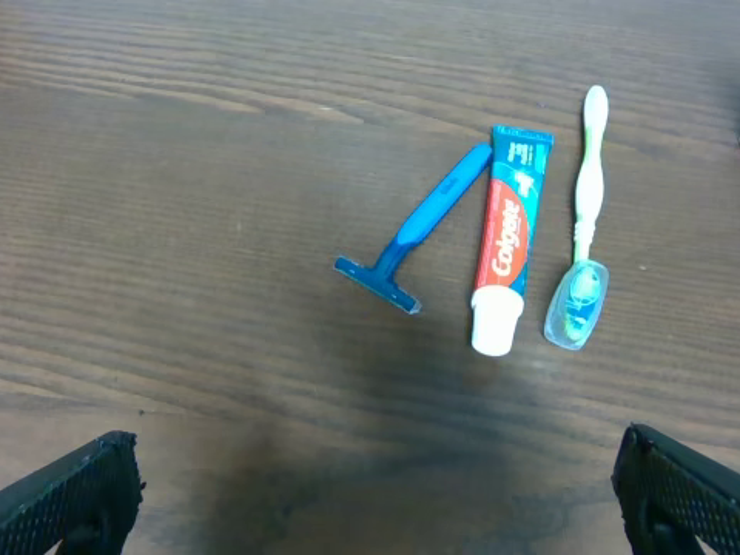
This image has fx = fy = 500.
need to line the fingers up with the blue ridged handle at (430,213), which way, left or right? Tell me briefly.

From what I can see, right.

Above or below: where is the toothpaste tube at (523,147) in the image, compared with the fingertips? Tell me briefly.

In the image, the toothpaste tube at (523,147) is above the fingertips.

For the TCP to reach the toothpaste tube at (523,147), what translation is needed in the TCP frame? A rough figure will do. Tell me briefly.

Estimate: 0.08 metres right, 0.02 metres up and 0.20 metres forward.

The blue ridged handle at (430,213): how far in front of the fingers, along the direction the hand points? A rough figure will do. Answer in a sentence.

That'd be 0.16 metres.

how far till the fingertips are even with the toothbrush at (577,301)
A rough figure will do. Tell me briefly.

About 0.11 metres along the axis.

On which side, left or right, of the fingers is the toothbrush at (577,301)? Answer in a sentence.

For the toothbrush at (577,301), it's right.

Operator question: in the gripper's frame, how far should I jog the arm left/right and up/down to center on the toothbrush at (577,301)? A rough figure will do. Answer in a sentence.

The in-plane displacement from the gripper axis to the toothbrush at (577,301) amounts to 0.09 metres right and 0.03 metres down.

